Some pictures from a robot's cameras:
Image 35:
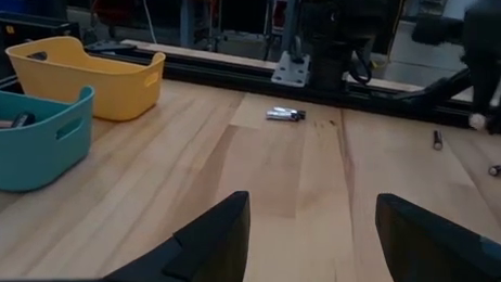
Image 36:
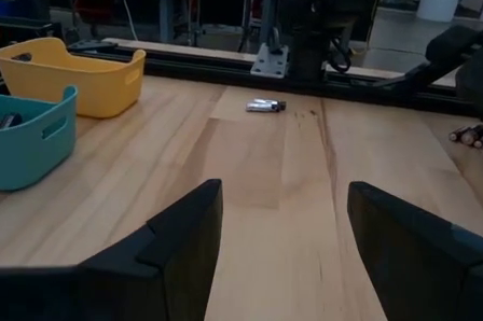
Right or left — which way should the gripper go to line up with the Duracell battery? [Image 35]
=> Right.
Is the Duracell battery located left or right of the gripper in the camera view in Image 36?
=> Right.
